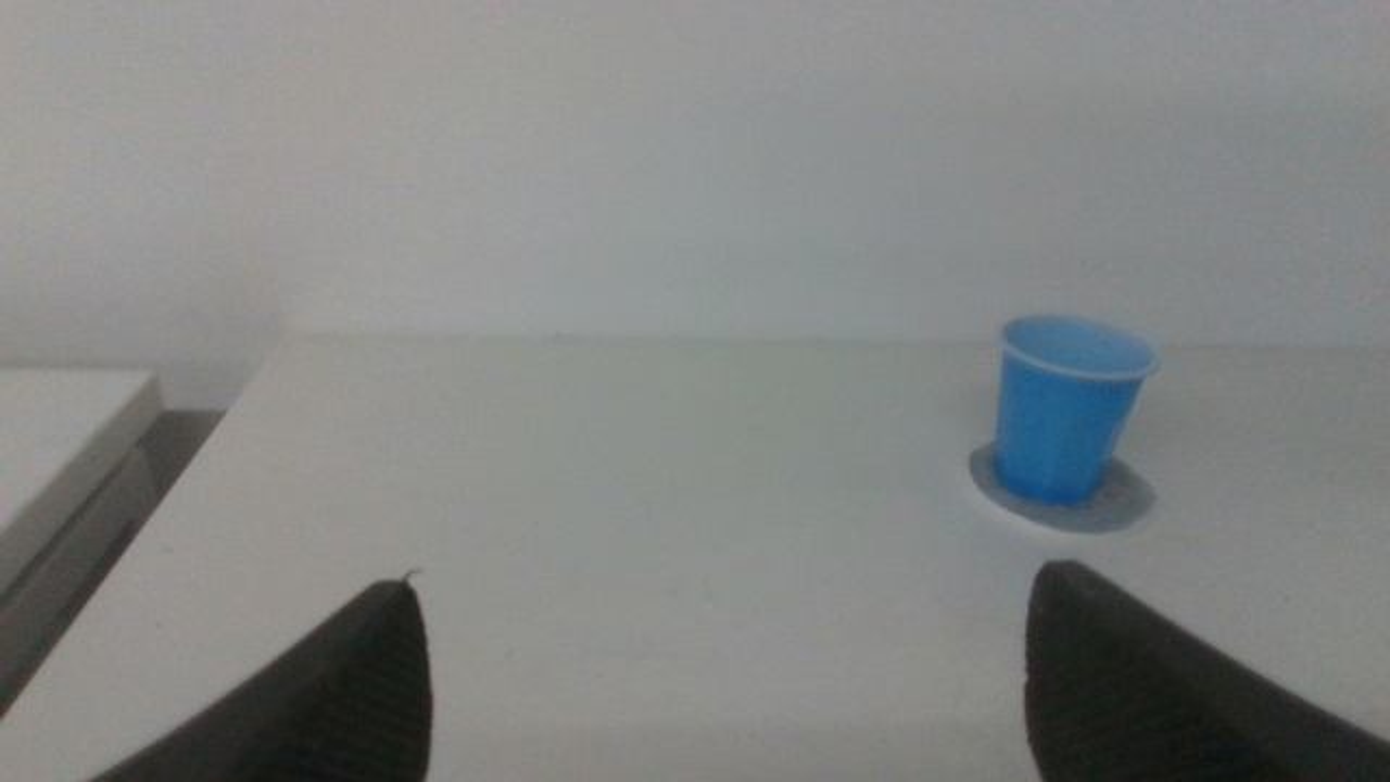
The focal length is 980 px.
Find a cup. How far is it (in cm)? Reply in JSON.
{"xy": [1078, 366], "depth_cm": 46.8}
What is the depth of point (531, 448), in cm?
51.5
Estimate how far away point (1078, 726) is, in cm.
10.5
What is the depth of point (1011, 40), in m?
0.571
